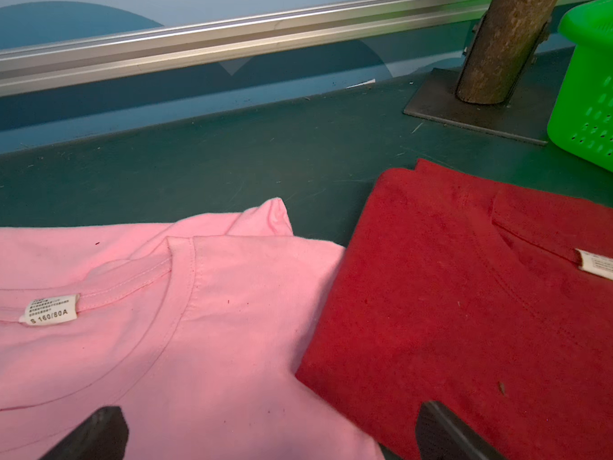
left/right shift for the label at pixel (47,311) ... 0.14 meters left.
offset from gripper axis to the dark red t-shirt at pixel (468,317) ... 0.11 meters right; 0.04 meters down.
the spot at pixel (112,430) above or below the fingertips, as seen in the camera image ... Below.
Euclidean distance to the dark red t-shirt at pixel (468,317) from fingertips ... 0.14 meters.
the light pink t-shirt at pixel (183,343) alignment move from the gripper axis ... 0.05 meters left; 0.05 meters down.
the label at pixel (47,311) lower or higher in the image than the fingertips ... Higher.
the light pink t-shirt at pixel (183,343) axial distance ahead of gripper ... 0.06 meters.
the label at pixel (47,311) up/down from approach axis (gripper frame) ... 0.04 meters down.
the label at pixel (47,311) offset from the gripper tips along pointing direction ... 0.08 meters.
